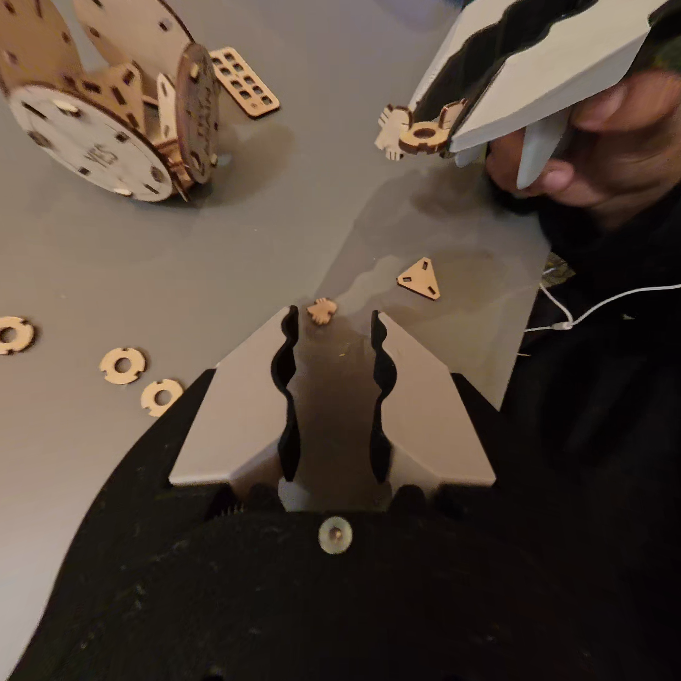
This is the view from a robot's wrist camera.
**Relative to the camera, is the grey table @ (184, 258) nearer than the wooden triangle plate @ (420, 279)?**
Yes.

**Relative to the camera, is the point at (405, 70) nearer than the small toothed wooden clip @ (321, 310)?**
No.

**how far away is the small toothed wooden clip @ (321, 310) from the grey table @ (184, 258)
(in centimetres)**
8.0

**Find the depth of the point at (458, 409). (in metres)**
0.080

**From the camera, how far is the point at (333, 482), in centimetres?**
14.5

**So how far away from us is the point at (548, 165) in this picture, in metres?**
0.161

